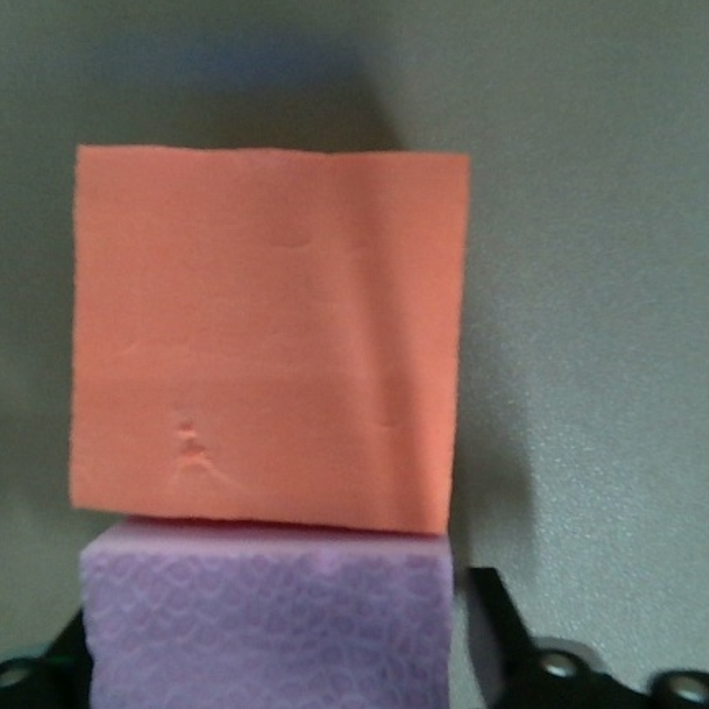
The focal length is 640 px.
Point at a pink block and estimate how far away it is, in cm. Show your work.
Pixel: (269, 631)
Opposite edges: (86, 633), (450, 633)
Size in the image = 450 - 86 = 364 px
True size ≈ 6.0 cm
Depth = focal length × true size / size in the image = 640 × 6.0 / 364 = 10.5 cm
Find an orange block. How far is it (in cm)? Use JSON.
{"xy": [269, 335], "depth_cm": 10.0}
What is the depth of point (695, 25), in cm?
14.6
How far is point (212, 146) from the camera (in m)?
0.15
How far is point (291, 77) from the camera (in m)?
0.15
